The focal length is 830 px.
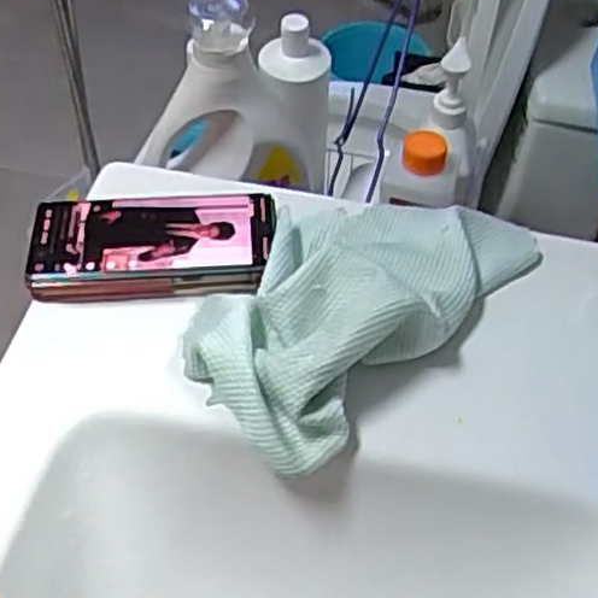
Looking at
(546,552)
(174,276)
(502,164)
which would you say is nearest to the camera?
(546,552)

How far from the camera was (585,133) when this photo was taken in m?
0.919

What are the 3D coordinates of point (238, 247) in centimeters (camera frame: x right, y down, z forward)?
(-3.9, -3.3, 53.5)

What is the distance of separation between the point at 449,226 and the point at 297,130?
0.360 m

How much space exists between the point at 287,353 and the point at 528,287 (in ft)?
0.616

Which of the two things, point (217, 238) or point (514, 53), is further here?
point (514, 53)

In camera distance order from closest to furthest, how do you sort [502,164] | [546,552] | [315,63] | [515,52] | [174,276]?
[546,552], [174,276], [315,63], [515,52], [502,164]

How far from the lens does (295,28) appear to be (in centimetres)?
82.7

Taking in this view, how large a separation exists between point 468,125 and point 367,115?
1.797 feet

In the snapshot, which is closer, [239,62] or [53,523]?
[53,523]

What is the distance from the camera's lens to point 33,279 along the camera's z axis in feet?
1.731

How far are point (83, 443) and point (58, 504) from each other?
4.3 cm

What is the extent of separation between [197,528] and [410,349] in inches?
6.84

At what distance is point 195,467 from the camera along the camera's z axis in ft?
1.659

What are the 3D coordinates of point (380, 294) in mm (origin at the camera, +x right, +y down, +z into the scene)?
(47, -2, 480)

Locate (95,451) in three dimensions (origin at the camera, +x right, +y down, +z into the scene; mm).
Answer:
(-120, 90, 494)

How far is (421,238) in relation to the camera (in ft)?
1.818

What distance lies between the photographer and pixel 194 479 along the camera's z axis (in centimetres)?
50.8

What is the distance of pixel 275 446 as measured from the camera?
0.471m

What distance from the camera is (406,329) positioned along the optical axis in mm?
481

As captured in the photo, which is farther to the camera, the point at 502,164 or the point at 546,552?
the point at 502,164

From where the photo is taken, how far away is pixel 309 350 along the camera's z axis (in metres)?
0.471

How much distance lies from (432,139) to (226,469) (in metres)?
0.381
